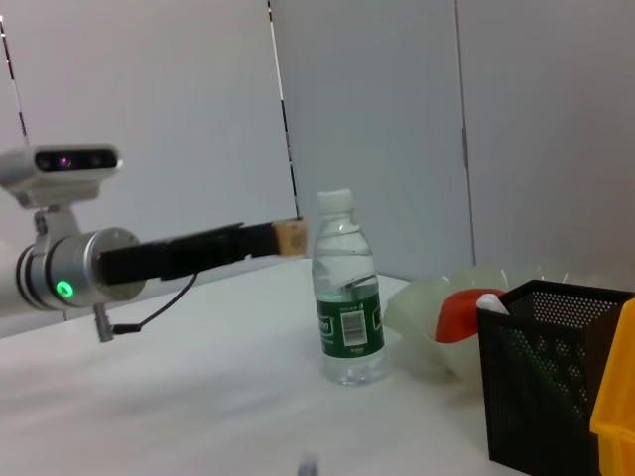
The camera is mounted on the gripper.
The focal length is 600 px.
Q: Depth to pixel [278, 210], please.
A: 105.9 cm from the camera.
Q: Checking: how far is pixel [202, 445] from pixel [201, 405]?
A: ~7.6 cm
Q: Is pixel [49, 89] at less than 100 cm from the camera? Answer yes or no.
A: Yes
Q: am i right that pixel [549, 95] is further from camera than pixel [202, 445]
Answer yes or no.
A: Yes
